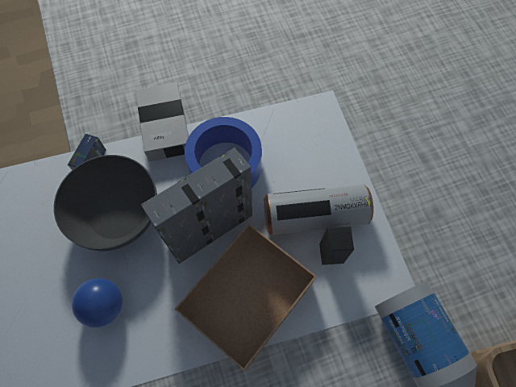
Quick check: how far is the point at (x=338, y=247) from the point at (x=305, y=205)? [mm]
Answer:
68 millimetres
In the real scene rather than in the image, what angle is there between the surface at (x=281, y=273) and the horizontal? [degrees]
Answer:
0 degrees
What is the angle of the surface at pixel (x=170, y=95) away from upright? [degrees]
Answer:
90 degrees
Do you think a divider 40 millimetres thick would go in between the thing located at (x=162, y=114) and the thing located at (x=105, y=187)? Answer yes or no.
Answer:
No
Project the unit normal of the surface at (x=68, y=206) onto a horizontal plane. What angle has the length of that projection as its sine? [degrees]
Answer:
62 degrees
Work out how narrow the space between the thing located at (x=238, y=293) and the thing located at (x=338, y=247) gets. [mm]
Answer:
27 millimetres
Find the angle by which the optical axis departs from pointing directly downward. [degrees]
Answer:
23 degrees
